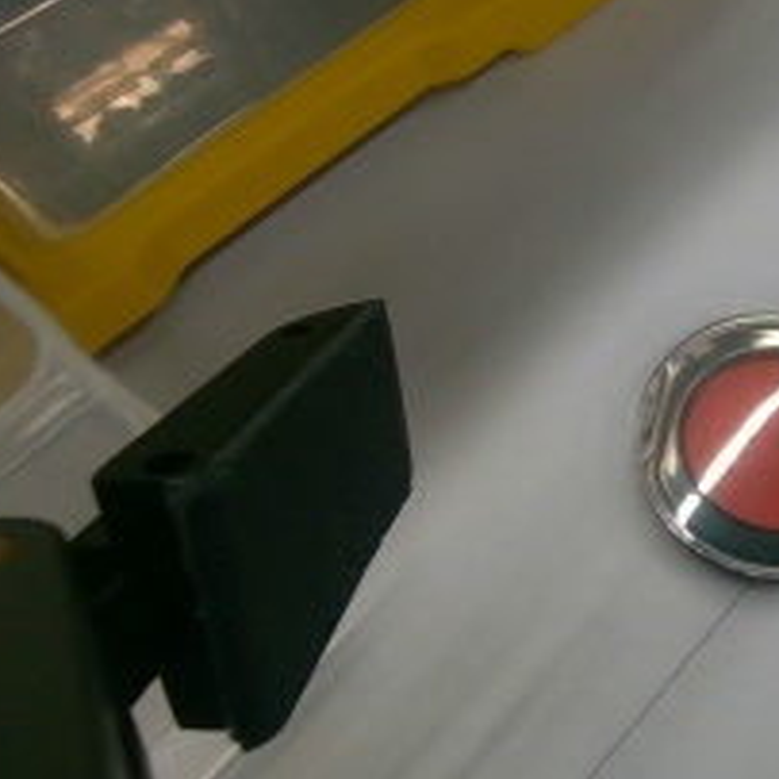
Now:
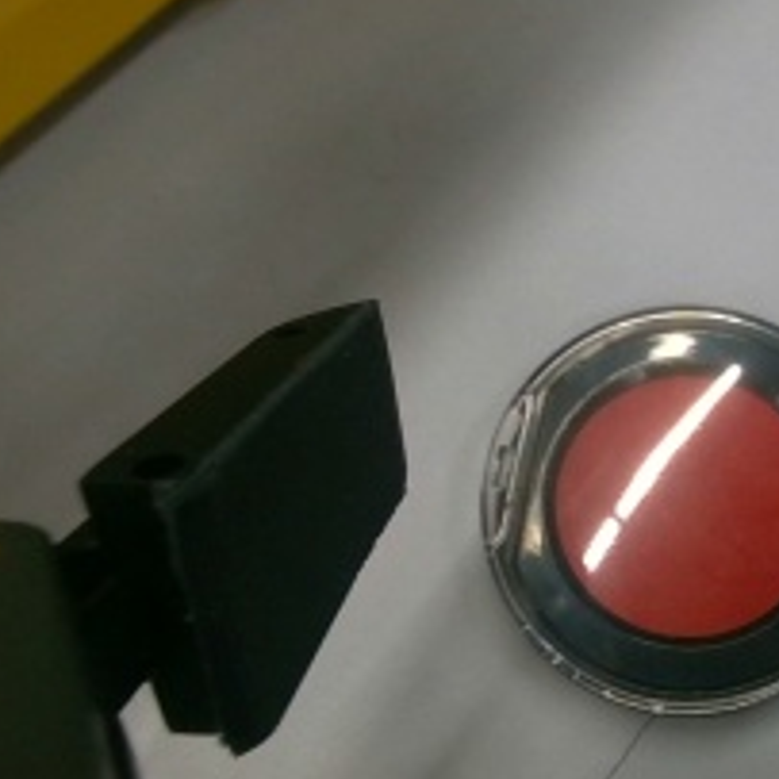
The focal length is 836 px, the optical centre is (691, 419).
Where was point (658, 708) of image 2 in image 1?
[752, 571]
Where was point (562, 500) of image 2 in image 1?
[690, 434]
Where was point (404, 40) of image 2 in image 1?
[578, 127]
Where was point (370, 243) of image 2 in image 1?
[552, 261]
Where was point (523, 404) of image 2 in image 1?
[665, 370]
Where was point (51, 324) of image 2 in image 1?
[328, 300]
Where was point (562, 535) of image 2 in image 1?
[689, 456]
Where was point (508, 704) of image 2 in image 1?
[643, 573]
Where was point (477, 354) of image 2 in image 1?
[626, 339]
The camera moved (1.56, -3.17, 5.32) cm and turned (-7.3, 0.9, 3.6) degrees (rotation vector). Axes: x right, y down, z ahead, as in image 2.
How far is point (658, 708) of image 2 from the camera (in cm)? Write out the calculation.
Same point in image 1: (752, 571)
Lens distortion: small
With the camera's turn undone = (752, 571) rotated by (7.3, -0.9, -3.6) degrees = (744, 459)
Disparity in y = 459 − 708 = -249 px
Pixels from centre = 459 − 419 = 40 px
Depth = (focal length × move down − pixels from centre × move ahead) / disparity = (836 × (-3.17) − 40 × 5.32) / (-249) = (-2650.12 − 212.8) / (-249) = -2862.92 / (-249) = 11.5 cm
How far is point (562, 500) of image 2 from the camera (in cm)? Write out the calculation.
Same point in image 1: (690, 434)
Lens distortion: small
With the camera's turn undone = (690, 434) rotated by (7.3, -0.9, -3.6) degrees = (674, 328)
Disparity in y = 328 − 500 = -172 px
Pixels from centre = 328 − 419 = -91 px
Depth = (focal length × move down − pixels from centre × move ahead) / disparity = (836 × (-3.17) − (-91) × 5.32) / (-172) = (-2650.12 − (-484.12)) / (-172) = -2166 / (-172) = 12.6 cm
